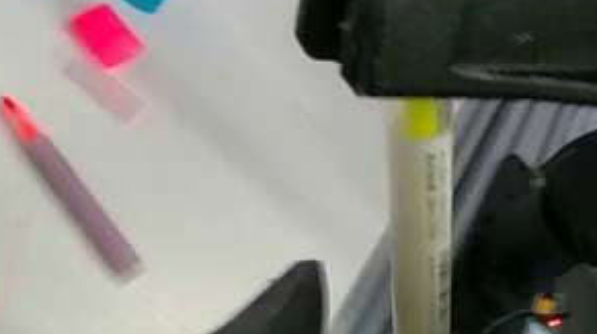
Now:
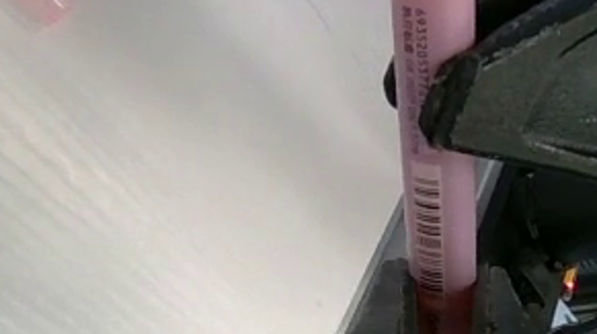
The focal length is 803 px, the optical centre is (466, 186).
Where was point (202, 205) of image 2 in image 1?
[229, 227]
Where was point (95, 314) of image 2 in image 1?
[160, 283]
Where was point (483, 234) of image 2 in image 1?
[452, 265]
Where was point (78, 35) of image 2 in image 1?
[148, 126]
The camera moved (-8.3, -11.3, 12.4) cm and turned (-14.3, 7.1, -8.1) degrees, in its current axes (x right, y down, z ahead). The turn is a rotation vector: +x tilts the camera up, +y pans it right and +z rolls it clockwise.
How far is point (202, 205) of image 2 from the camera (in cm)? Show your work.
In image 1: (229, 227)
Lens distortion: small
Without the rotation = (229, 227) rotated by (14.3, -7.1, 8.1) degrees = (120, -22)
Shift in y = -22 - 205 = -227 px
Pixels from centre = -22 - 186 = -208 px
Depth = (focal length · move down - pixels from centre · move ahead) / shift = (803 · (-11.3) - (-208) · 12.4) / (-227) = (-9073.9 - (-2579.2)) / (-227) = -6494.7 / (-227) = 28.6 cm
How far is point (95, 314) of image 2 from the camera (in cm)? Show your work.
In image 1: (160, 283)
Lens distortion: small
Without the rotation = (160, 283) rotated by (14.3, -7.1, 8.1) degrees = (40, 27)
Shift in y = 27 - 314 = -287 px
Pixels from centre = 27 - 186 = -159 px
Depth = (focal length · move down - pixels from centre · move ahead) / shift = (803 · (-11.3) - (-159) · 12.4) / (-287) = (-9073.9 - (-1971.6)) / (-287) = -7102.3 / (-287) = 24.7 cm
